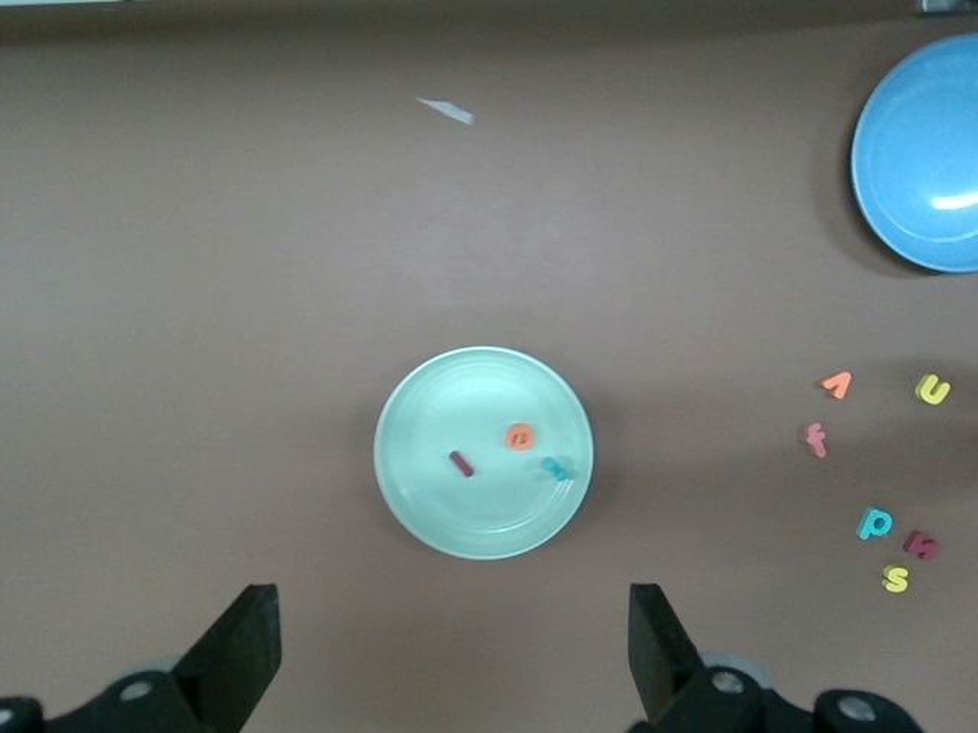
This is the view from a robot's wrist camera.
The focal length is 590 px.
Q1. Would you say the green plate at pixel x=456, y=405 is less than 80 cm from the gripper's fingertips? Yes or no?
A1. yes

